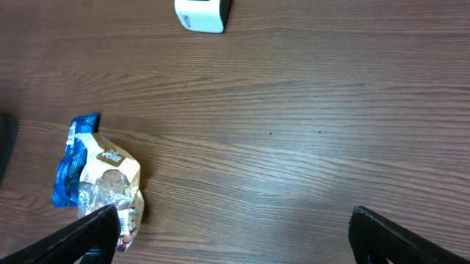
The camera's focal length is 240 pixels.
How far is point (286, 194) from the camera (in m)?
0.373
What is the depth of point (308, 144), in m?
0.380
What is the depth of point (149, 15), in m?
0.521
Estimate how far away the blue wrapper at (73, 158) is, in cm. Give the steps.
Physical size ~ 18.0 cm
Opposite edges: (61, 206), (85, 115)
Size in pixels = sqrt((85 - 61)**2 + (206 - 115)**2) = 94 px
Depth = focal length * physical size / size in pixels = 240 * 18.0 / 94 = 46.0 cm
